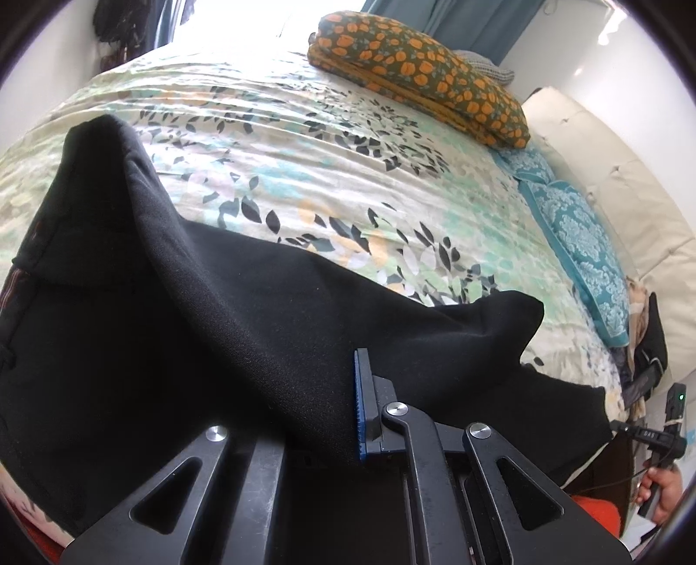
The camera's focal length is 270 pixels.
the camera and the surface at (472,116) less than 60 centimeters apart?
nope

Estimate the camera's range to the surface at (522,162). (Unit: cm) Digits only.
85.4

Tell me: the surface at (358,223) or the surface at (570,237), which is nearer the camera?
surface at (358,223)

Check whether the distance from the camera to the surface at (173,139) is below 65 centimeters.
yep

